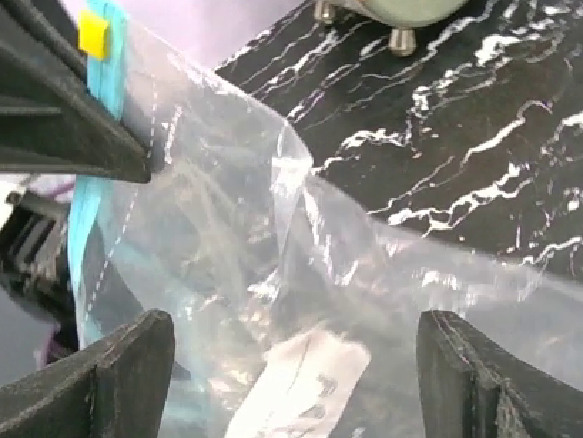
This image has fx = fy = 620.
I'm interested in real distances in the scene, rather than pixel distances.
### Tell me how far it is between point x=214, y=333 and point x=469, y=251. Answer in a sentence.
As the crow flies, point x=214, y=333 to point x=469, y=251 is 26.6 centimetres.

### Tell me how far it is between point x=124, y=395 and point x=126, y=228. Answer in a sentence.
As the crow flies, point x=124, y=395 to point x=126, y=228 is 13.3 centimetres.

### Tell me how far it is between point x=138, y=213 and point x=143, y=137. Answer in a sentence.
As the crow flies, point x=138, y=213 to point x=143, y=137 is 3.0 centimetres.

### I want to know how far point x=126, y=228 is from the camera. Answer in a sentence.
Point x=126, y=228 appears at a camera distance of 23.6 centimetres.

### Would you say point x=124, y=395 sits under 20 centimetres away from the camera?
Yes

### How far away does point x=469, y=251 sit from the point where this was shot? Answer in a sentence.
Judging by eye, point x=469, y=251 is 44.6 centimetres from the camera.

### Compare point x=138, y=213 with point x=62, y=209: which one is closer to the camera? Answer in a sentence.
Measured from the camera, the closer of point x=138, y=213 and point x=62, y=209 is point x=138, y=213.

